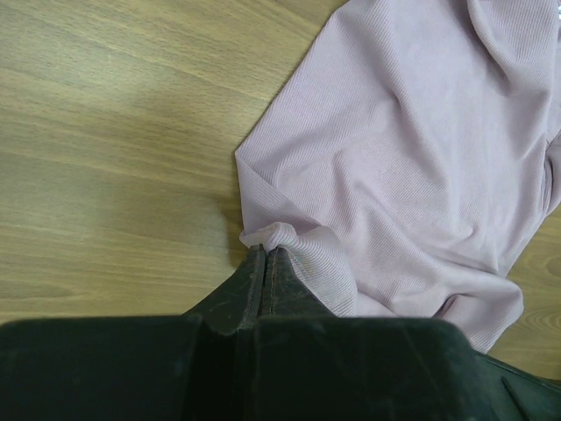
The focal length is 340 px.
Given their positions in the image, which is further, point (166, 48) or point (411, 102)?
point (411, 102)

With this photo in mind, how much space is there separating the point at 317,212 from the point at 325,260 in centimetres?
7.7

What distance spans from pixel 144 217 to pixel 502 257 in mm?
320

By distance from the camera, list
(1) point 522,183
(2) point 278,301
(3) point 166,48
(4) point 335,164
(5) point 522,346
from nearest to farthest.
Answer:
1. (2) point 278,301
2. (3) point 166,48
3. (4) point 335,164
4. (1) point 522,183
5. (5) point 522,346

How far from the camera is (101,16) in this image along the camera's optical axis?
179 mm

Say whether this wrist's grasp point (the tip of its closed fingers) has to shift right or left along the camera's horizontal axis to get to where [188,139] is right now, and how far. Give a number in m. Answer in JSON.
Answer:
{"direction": "left", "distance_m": 0.053}

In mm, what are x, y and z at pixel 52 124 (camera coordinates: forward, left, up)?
(185, 126, 49)

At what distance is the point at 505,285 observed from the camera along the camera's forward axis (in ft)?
1.03

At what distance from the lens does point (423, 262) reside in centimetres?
28.0

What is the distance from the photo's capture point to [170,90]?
0.20m

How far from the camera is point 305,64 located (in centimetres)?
22.2

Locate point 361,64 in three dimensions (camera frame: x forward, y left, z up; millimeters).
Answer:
(230, -53, 102)

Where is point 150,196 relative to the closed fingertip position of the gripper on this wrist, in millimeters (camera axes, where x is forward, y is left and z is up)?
(64, 77, 28)

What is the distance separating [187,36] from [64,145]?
0.304 feet

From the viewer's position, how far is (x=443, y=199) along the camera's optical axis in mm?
269

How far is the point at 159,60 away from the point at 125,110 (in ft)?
0.11

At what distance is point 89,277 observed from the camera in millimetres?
215

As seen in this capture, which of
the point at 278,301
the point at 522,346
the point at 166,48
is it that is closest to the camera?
the point at 278,301

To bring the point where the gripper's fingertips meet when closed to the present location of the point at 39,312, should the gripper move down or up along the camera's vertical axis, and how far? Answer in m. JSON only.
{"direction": "down", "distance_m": 0.044}

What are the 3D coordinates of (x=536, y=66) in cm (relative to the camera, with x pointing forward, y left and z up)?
(25.1, -18.7, 11.0)

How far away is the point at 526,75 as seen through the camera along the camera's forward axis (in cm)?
25.5

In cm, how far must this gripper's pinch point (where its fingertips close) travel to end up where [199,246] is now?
9.9

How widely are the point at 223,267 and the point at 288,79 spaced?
13.6 cm

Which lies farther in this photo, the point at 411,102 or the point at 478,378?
the point at 411,102

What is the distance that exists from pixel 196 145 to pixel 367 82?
124 millimetres

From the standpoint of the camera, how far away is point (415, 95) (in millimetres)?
239
